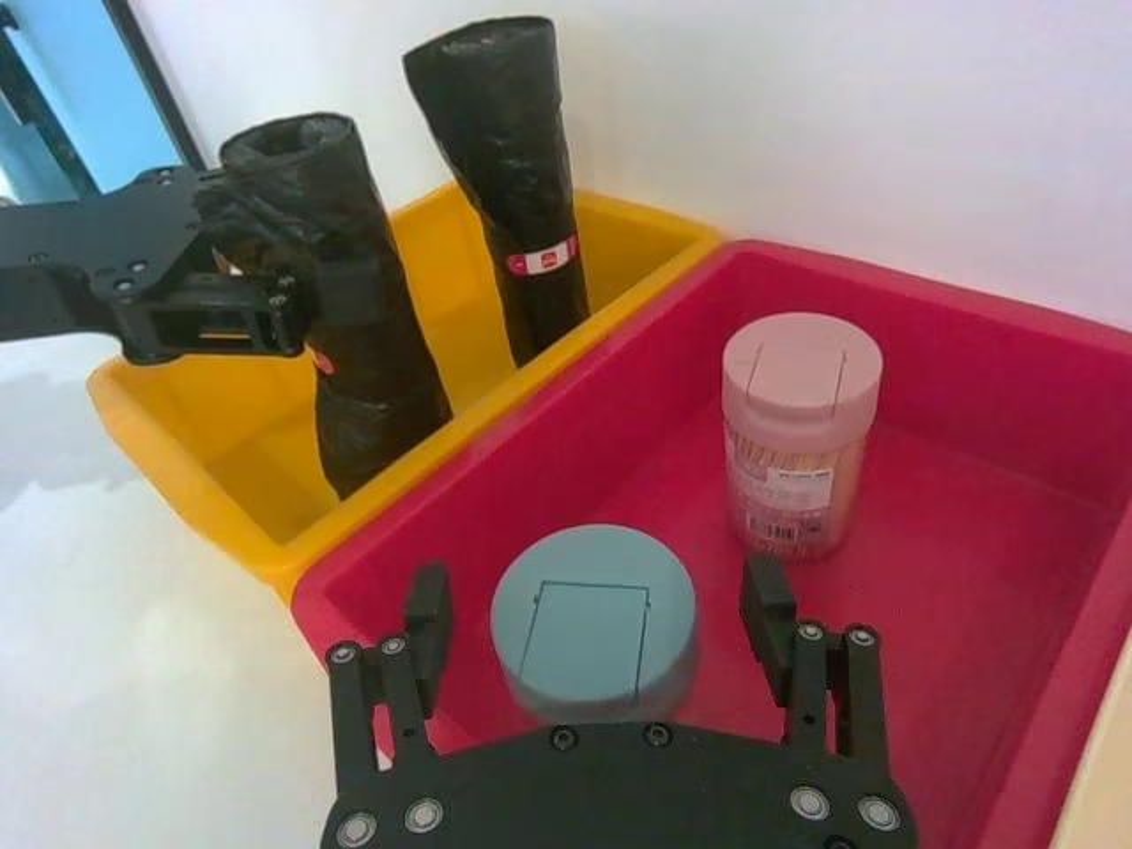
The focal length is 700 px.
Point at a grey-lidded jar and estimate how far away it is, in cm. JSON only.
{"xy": [595, 658], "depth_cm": 15.7}
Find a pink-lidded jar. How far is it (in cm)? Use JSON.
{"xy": [800, 432], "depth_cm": 21.1}
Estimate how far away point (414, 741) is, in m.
0.128
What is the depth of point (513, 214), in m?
0.287
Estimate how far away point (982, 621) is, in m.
0.231
